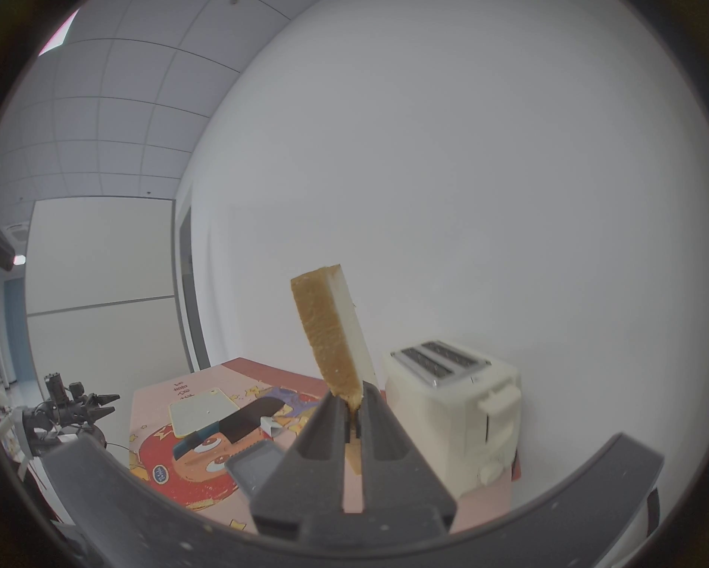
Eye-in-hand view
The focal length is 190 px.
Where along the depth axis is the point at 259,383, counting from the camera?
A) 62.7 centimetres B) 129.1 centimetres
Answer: A
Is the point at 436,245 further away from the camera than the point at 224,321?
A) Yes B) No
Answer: B
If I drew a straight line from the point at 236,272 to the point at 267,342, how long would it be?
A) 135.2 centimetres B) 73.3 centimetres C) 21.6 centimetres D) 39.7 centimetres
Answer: D
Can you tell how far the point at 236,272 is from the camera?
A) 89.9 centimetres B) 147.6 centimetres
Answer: A
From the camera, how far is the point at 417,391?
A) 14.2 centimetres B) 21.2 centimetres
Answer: B
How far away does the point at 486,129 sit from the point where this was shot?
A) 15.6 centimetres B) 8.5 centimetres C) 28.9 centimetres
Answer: C
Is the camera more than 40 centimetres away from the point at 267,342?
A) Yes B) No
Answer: A
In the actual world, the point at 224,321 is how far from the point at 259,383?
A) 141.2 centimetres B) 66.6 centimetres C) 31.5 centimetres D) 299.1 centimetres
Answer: B
